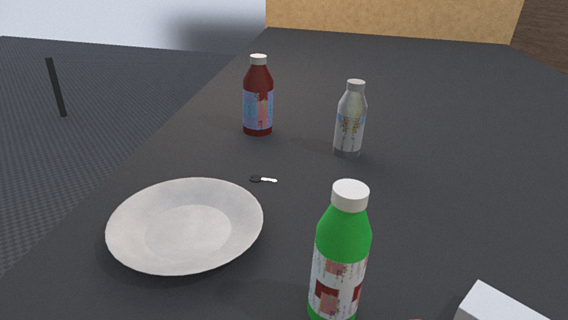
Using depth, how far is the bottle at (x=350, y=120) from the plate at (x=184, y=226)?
12.5 inches

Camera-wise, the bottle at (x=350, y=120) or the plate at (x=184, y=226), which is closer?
The plate

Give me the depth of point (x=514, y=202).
21.8 inches

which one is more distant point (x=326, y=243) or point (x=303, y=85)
Point (x=303, y=85)

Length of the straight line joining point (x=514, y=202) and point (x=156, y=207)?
20.6 inches

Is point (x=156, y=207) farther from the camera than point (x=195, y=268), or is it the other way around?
Point (x=156, y=207)

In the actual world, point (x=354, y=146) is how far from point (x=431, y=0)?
51.9 inches

